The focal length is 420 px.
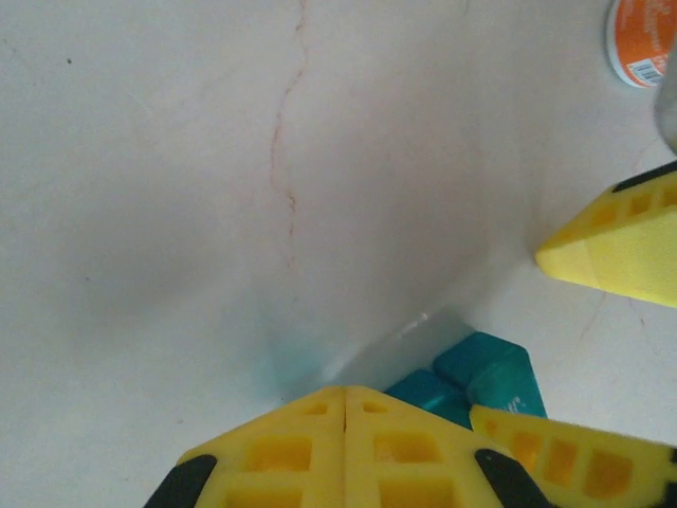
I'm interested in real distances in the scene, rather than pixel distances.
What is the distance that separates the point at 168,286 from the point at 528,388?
0.406ft

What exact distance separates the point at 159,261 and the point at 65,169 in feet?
0.11

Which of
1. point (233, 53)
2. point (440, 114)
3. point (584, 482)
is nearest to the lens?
point (584, 482)

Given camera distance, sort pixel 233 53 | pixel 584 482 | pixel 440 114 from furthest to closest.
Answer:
1. pixel 440 114
2. pixel 233 53
3. pixel 584 482

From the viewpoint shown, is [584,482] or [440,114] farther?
[440,114]

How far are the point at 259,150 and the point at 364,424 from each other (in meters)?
0.08

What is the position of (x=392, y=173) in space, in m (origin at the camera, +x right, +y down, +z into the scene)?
(0.018, -0.027, 0.141)

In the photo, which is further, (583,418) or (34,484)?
(583,418)

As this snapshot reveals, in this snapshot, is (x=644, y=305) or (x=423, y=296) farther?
(x=644, y=305)

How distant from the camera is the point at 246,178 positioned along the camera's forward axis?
122 mm

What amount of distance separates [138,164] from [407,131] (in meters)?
0.09

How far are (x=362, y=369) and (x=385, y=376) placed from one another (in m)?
0.01

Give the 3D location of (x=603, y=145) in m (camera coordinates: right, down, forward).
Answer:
(0.115, -0.047, 0.179)

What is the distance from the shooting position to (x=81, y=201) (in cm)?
10.7

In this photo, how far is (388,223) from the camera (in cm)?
14.3

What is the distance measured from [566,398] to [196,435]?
0.528 feet

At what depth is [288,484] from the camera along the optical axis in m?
0.06

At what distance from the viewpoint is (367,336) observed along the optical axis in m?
0.14

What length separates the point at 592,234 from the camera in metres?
0.14

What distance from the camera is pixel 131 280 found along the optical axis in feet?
0.37

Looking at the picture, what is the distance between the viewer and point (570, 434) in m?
0.10

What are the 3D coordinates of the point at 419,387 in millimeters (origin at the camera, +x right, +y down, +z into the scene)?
(28, 46, 143)

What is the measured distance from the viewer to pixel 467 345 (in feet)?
0.52
